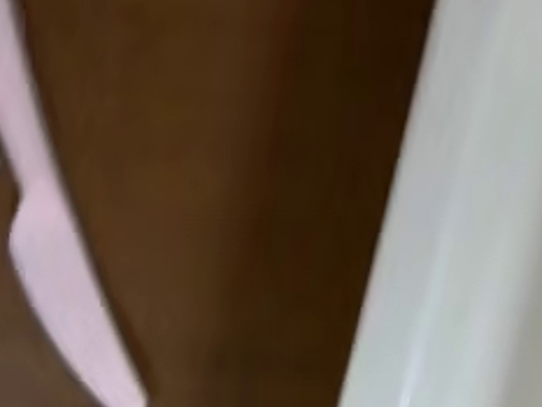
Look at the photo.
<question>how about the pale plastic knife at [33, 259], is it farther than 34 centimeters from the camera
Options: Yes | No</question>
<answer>No</answer>
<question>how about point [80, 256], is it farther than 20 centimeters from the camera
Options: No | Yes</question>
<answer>Yes</answer>
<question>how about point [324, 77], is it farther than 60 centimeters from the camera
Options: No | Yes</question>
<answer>No</answer>
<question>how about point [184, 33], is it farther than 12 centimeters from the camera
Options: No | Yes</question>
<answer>Yes</answer>
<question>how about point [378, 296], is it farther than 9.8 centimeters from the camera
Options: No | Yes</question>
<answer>Yes</answer>
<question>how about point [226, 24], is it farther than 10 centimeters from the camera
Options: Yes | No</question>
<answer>Yes</answer>
